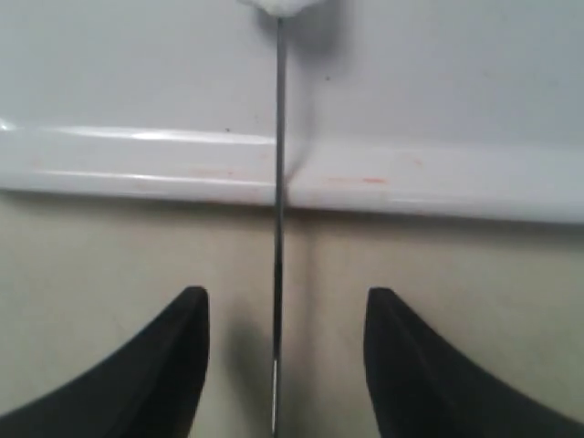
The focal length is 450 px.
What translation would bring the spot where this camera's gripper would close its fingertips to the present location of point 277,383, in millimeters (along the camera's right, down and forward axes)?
(-3, 24, 18)

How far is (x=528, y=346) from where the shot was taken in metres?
0.127

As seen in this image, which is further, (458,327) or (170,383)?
(458,327)

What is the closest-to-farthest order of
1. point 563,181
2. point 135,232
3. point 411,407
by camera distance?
point 411,407
point 563,181
point 135,232

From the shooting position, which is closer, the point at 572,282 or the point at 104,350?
the point at 572,282

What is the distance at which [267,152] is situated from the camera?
129 mm

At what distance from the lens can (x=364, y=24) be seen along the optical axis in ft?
0.404

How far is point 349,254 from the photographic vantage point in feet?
0.432

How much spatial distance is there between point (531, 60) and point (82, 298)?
0.148 m

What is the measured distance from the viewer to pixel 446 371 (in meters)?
0.079

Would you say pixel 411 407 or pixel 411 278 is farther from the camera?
pixel 411 278

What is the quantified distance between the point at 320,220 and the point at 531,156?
59 mm

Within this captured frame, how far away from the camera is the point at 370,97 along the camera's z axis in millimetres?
125

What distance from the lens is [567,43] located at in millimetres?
117

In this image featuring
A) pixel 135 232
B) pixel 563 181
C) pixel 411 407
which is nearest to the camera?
pixel 411 407

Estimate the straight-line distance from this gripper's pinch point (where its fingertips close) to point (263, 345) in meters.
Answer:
0.023

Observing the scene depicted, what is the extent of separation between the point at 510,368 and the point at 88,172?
0.134m

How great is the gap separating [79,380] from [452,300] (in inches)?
3.84

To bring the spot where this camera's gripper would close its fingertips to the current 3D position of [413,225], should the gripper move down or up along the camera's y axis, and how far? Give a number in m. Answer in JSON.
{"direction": "up", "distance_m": 0.025}

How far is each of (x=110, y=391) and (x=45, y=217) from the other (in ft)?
0.301

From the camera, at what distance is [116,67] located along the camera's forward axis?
134 millimetres

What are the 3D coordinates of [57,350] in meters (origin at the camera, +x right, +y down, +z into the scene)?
(-0.076, 0.049, 0.148)

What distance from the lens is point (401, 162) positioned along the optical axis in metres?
0.124

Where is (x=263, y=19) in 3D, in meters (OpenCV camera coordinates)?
(-0.008, -0.051, 0.127)

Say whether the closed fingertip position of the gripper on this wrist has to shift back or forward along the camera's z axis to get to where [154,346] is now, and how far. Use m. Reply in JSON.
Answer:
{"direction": "back", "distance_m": 0.035}

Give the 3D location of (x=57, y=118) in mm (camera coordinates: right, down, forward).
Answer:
(-71, -25, 138)
